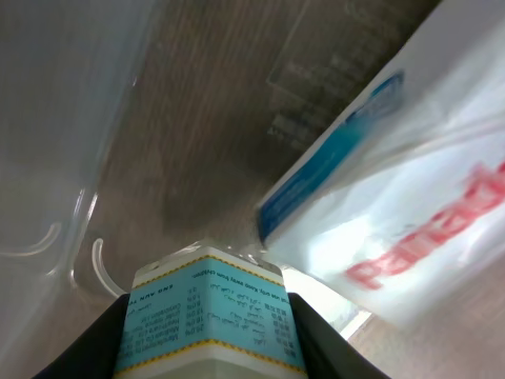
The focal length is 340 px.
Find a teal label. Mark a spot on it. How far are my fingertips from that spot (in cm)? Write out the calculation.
Where the fingertips would meet: pixel (210, 311), depth ≈ 9.5 cm
Teal label: pixel (210, 304), depth ≈ 6.9 cm
Ahead = object depth - fingertip depth = 6.9 - 9.5 = -2.6 cm
Right of the fingertips ≈ 0.0 cm
Down from the fingertips ≈ -1.1 cm
Straight-line distance = √(ahead² + right² + down²) = √((-2.6)² + 0.0² + (-1.1)²) = 2.8 cm
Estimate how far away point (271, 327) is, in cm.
7.2
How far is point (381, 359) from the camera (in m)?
0.141
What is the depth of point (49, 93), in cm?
9.8
